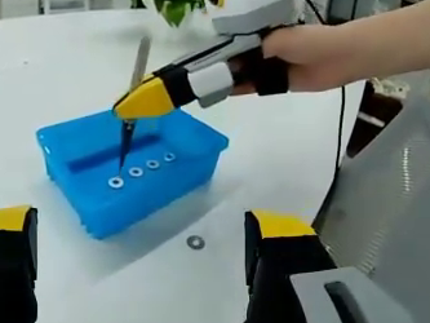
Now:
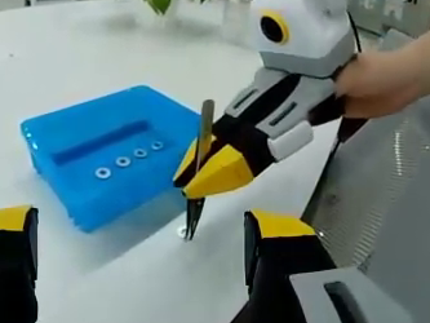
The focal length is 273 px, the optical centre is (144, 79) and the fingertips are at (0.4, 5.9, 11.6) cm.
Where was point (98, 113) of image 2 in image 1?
[112, 123]
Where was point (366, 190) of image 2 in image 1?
[372, 205]
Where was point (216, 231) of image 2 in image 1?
[224, 241]
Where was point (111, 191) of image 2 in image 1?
[124, 200]
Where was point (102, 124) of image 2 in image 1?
[116, 134]
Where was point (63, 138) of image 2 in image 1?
[78, 147]
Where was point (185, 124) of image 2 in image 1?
[197, 137]
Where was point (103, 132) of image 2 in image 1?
[117, 142]
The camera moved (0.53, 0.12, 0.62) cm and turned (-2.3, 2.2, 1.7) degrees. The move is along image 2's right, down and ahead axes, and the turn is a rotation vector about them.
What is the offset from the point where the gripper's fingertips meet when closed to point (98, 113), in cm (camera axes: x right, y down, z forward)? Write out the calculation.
In image 1: (112, 123)
Lens distortion: small
Corrected for the turn = (112, 123) rotated by (2.3, -2.2, -1.7) degrees = (103, 113)
Shift in x = 103 - 98 = 5 px, too small to triangulate
Depth: about 30.9 cm
Right of the camera = (x - centre x) * depth / focal length = (98 - 144) * 30.9 / 273 = -5.2 cm
Down from the camera = (y - centre y) * depth / focal length = (113 - 79) * 30.9 / 273 = 3.8 cm
From the fingertips = (right, down, depth) - fingertips = (-5.2, 3.8, 30.9) - (0.4, 5.9, 11.6) = (-5.6, -2.1, 19.3) cm
If I closed now, would that point be between the fingertips? no
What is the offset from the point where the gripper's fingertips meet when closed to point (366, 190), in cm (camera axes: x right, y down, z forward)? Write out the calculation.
In image 1: (372, 205)
Lens distortion: too large to triangulate
Depth: about 20.8 cm
Right of the camera: about 24.5 cm
Down from the camera: about 12.2 cm
From the fingertips = (right, down, depth) - fingertips = (24.5, 12.2, 20.8) - (0.4, 5.9, 11.6) = (24.1, 6.3, 9.2) cm
If I closed now, would that point be between the fingertips? no
